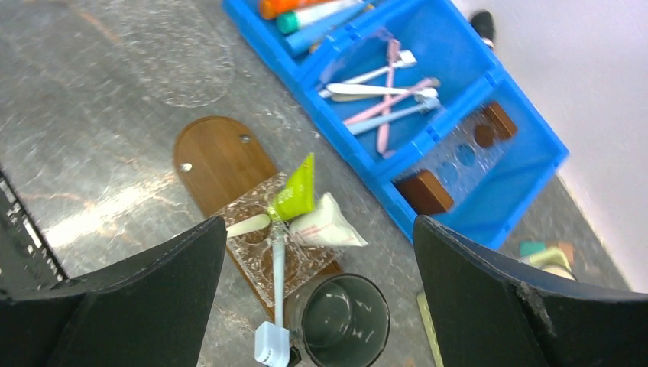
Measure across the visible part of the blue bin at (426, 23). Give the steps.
True size ~ 24.9 cm
Edge pixels: (333, 146), (474, 32)
Size in the image = sqrt((474 - 333)**2 + (146 - 32)**2) = 181 px
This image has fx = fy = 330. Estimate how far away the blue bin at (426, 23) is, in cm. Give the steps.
Distance from the camera = focal length * true size / size in the image = 330 * 24.9 / 181 = 45.4 cm
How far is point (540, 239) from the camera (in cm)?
55.5
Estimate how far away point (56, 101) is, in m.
0.373
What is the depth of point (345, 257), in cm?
43.9
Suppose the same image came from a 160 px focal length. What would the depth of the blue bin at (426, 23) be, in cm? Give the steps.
Distance from the camera = focal length * true size / size in the image = 160 * 24.9 / 181 = 22.0 cm
